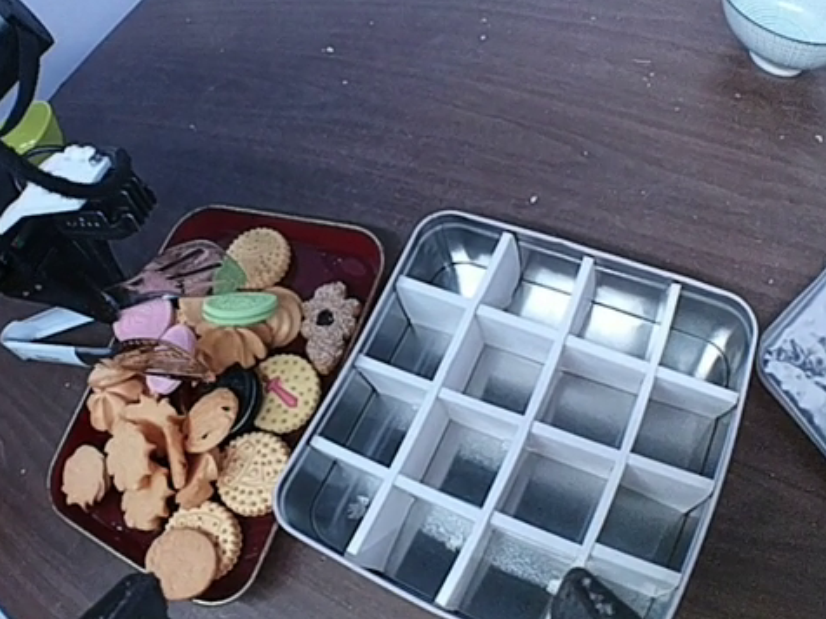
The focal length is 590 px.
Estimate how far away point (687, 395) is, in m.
0.238
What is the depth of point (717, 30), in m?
0.389
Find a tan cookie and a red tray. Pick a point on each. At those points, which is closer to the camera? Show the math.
Tan cookie: pixel (258, 456), depth ≈ 31.5 cm
Red tray: pixel (331, 251), depth ≈ 38.0 cm
Depths: 31.5 < 38.0
Closer: tan cookie
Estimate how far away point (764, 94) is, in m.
0.346
